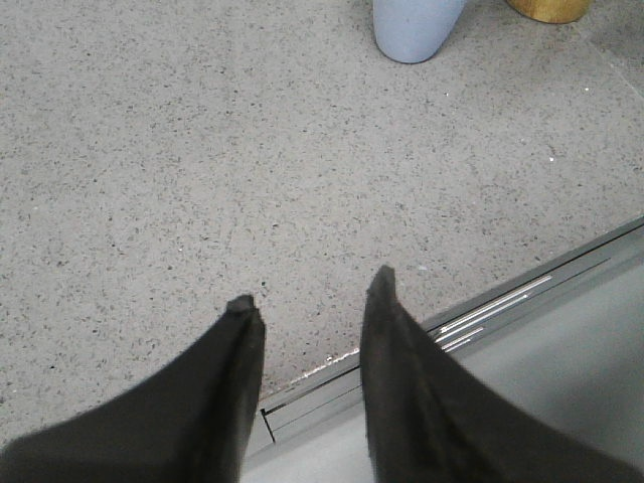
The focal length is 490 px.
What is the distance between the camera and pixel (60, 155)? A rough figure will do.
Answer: It's 14 in away.
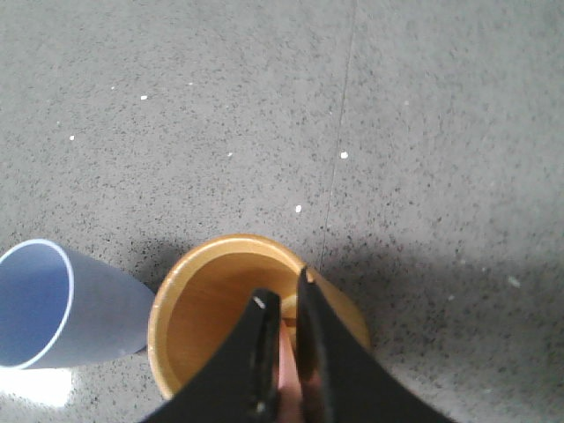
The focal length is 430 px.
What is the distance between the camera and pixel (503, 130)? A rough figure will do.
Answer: It's 12 in away.
